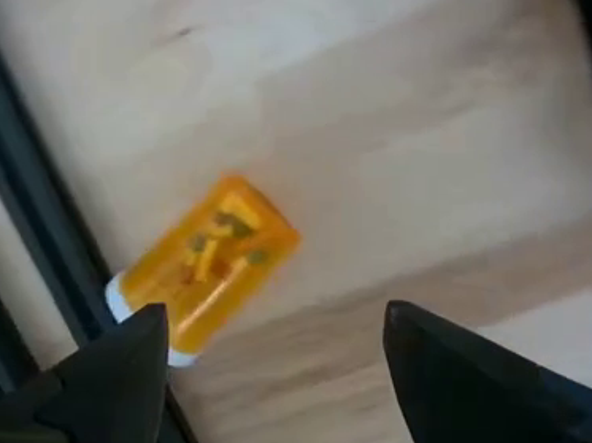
Before grasping the orange medicine bottle, should you move the gripper right? Answer in JSON. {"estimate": false}
Along the approach direction, how far is the orange medicine bottle past the fingertips? (Unit: cm) Answer in JSON. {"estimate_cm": 9.6}
